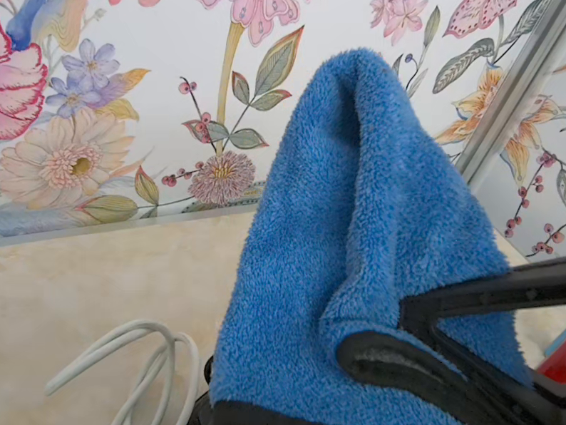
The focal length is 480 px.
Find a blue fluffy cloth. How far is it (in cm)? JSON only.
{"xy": [371, 229], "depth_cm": 15.4}
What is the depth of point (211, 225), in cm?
58.2
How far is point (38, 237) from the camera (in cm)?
51.0
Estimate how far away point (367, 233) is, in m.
0.15
